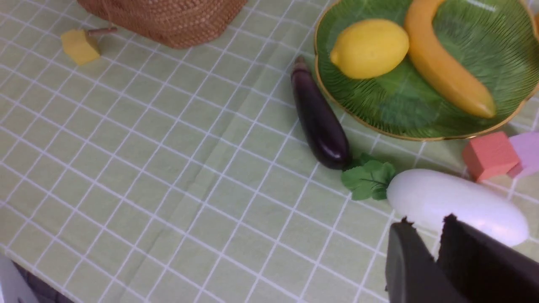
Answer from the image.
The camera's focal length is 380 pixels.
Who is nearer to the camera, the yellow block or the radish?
The radish

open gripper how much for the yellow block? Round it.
0.05 metres

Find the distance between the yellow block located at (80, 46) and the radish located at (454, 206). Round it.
0.51 metres

